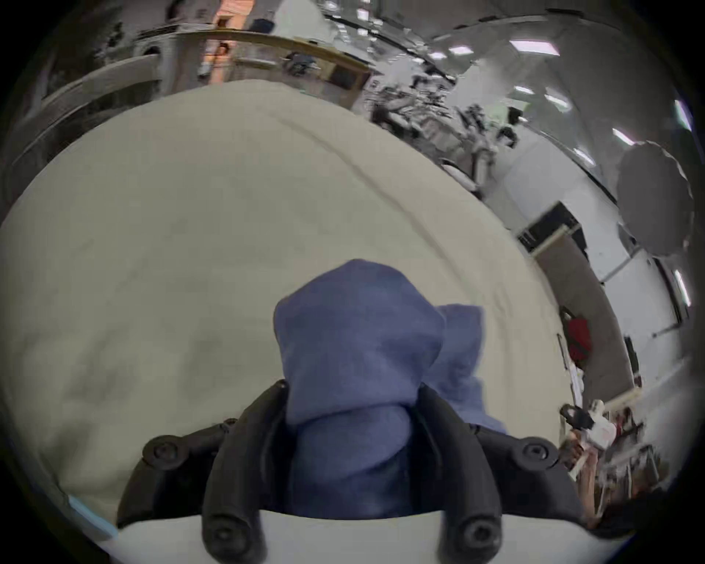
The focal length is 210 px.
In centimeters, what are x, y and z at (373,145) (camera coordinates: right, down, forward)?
(5.9, -38.7, 50.7)

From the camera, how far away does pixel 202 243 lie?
0.456 ft

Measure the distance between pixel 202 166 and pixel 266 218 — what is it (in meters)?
0.12

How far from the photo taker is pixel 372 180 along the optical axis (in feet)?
1.13

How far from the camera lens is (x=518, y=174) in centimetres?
223.9

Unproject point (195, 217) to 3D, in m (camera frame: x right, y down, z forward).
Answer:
(-0.140, -0.058, 0.146)

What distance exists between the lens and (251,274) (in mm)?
149

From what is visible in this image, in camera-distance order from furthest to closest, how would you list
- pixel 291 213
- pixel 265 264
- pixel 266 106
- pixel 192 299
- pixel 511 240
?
pixel 511 240 > pixel 266 106 > pixel 291 213 > pixel 265 264 > pixel 192 299

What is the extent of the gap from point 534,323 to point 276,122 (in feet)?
2.67

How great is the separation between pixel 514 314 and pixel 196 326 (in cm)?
52.3

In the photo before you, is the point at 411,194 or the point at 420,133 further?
the point at 420,133

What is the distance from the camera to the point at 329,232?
214 mm

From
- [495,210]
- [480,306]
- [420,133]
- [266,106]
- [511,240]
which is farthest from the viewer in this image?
[420,133]

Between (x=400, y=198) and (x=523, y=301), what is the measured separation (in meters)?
0.45

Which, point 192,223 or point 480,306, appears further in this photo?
point 480,306

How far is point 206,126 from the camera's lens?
227 millimetres

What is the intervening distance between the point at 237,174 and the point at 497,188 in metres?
3.71

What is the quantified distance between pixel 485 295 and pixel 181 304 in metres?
0.41

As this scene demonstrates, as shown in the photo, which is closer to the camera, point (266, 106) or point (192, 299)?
point (192, 299)

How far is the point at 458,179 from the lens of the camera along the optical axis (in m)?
2.09

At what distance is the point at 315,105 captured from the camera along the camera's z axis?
565mm

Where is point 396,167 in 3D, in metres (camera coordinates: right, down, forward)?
(0.112, -0.291, 0.472)

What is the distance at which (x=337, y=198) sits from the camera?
260 mm
